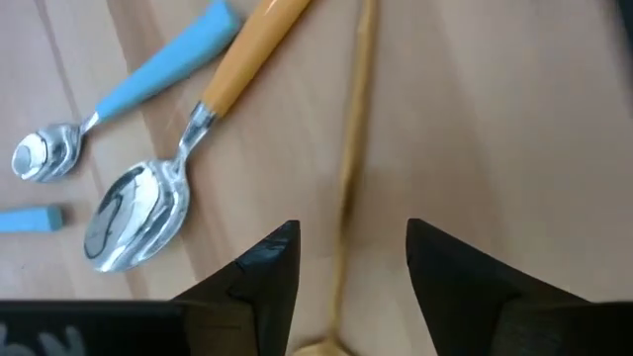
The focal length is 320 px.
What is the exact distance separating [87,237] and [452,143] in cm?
16.7

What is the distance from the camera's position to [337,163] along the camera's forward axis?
12.8cm

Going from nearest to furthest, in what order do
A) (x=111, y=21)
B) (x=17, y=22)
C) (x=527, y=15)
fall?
(x=527, y=15) < (x=111, y=21) < (x=17, y=22)

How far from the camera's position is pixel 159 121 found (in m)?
0.153

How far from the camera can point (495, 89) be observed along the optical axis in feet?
0.355

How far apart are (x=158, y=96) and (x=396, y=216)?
0.122 m

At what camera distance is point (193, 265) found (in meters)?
0.155

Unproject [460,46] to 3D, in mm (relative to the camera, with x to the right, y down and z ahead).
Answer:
(49, -46, 110)

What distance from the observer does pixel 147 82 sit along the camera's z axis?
14.5 cm

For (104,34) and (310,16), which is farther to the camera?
(104,34)

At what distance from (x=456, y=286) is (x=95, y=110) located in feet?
0.583

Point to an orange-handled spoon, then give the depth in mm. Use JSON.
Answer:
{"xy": [188, 148], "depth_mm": 145}

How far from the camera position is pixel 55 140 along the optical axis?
0.168 metres

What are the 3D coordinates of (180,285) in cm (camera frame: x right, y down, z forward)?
(-6.9, 5.2, 15.9)

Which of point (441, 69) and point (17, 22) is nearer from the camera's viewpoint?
point (441, 69)

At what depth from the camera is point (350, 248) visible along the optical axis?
0.425 ft

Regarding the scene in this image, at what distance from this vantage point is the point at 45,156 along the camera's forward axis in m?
0.170
